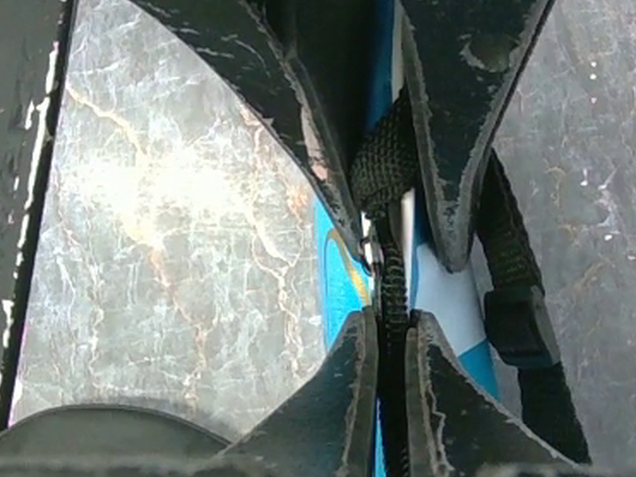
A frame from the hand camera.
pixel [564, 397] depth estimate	17 cm
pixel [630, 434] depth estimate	35 cm
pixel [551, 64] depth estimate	40 cm
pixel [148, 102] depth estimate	42 cm
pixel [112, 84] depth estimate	42 cm
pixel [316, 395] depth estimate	10 cm
